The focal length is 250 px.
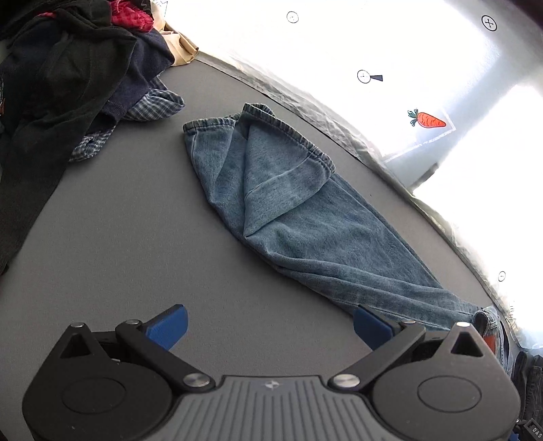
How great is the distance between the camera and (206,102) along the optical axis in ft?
1.34

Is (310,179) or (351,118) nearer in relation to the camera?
(310,179)

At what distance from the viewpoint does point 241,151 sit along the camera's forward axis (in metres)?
0.36

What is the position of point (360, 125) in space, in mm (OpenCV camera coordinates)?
(185, -253, 460)

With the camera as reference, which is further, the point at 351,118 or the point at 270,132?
the point at 351,118

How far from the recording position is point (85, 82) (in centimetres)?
22.7

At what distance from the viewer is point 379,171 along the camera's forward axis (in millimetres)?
480

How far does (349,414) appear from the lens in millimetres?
46

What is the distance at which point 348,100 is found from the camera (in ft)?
1.43

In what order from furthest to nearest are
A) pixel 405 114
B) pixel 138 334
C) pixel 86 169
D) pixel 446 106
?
pixel 405 114 → pixel 446 106 → pixel 86 169 → pixel 138 334

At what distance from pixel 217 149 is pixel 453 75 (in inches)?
16.51

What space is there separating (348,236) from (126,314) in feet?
0.98

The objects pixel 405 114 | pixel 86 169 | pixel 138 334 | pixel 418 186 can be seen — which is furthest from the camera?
pixel 418 186

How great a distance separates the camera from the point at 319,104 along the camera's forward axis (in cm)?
48.1

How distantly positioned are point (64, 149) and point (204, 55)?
0.46 metres

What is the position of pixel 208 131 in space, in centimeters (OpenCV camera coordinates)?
(-9.0, -16.4, 32.4)

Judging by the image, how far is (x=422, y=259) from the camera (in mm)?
414

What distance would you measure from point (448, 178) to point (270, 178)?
14.46 inches

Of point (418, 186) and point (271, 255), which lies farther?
point (418, 186)

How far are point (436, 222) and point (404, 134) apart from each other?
207mm

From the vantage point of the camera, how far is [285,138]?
0.37 meters

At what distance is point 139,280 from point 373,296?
10.89 inches

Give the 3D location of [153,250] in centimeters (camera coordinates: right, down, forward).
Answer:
(-12.9, 0.3, 25.4)
